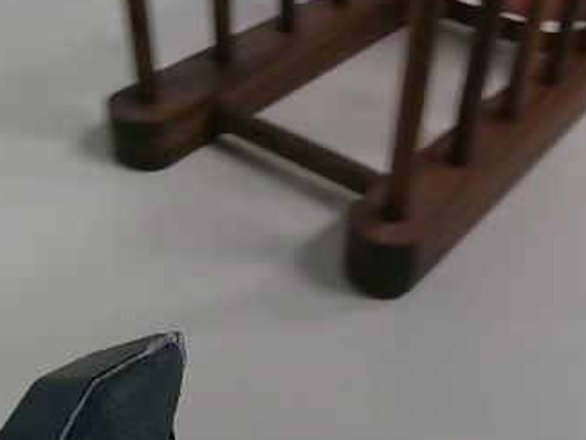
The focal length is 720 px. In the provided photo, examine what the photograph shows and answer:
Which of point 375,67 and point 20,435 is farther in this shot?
point 375,67

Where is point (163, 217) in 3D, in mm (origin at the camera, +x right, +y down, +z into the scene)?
(-39, 0, 228)

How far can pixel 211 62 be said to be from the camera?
0.899 feet

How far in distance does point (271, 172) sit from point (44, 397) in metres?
0.179

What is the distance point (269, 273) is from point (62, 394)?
0.442ft

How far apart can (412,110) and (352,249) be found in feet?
0.140

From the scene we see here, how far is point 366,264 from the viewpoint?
0.644ft

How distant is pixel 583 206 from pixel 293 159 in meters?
0.101

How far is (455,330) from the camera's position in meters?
0.192

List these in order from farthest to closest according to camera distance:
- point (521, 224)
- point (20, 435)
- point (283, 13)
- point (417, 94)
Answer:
point (283, 13) > point (521, 224) > point (417, 94) > point (20, 435)

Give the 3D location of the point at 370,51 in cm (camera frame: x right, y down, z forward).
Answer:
(3.6, -7.6, 33.1)

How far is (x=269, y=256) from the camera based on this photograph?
21.5 centimetres

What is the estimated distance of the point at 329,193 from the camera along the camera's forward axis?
0.242 metres

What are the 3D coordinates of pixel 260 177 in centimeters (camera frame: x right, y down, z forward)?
(-1.0, -1.4, 24.7)

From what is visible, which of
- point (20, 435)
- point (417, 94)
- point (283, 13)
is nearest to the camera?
point (20, 435)

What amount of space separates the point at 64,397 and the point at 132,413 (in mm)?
11

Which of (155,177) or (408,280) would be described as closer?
(408,280)

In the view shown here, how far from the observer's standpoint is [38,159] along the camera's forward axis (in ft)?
0.817

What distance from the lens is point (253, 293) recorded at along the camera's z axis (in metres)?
0.202

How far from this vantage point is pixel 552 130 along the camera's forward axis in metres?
0.259

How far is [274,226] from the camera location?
0.226m

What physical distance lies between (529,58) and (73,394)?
0.198 metres
